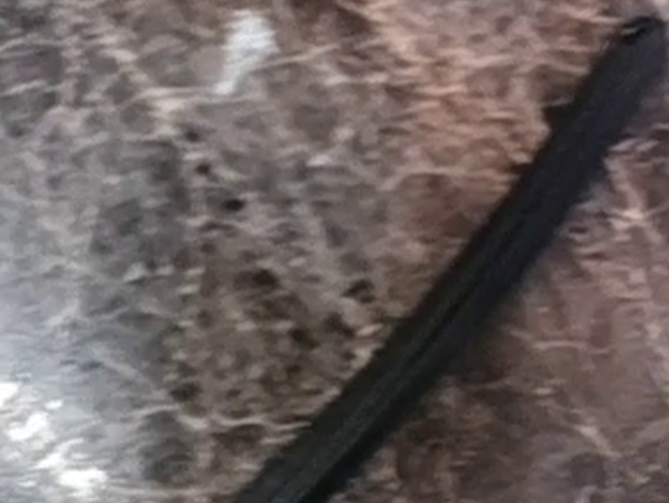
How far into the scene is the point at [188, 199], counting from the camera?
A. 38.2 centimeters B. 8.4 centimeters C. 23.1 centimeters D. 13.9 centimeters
B
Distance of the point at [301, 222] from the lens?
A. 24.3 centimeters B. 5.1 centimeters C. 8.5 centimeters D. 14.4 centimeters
C
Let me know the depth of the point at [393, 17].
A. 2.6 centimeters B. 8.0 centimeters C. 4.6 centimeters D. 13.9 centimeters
B
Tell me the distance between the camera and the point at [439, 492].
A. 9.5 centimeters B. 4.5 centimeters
A
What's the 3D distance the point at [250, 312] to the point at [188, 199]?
1.4 centimeters
